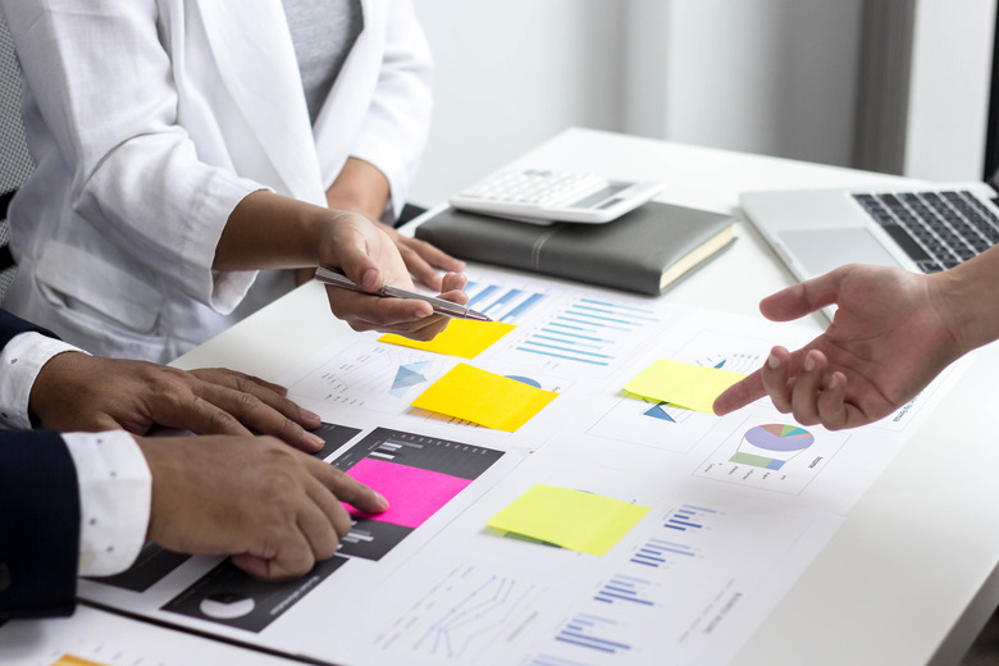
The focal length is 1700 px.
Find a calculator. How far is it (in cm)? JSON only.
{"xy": [553, 197], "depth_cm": 144.7}
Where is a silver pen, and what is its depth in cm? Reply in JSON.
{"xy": [398, 293], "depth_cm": 122.2}
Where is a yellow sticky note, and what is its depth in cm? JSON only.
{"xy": [569, 518], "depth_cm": 104.8}
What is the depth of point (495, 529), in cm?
104.4
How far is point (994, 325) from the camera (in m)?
1.099
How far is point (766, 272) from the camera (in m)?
1.396
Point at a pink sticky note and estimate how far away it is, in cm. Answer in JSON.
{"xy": [405, 491], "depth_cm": 108.7}
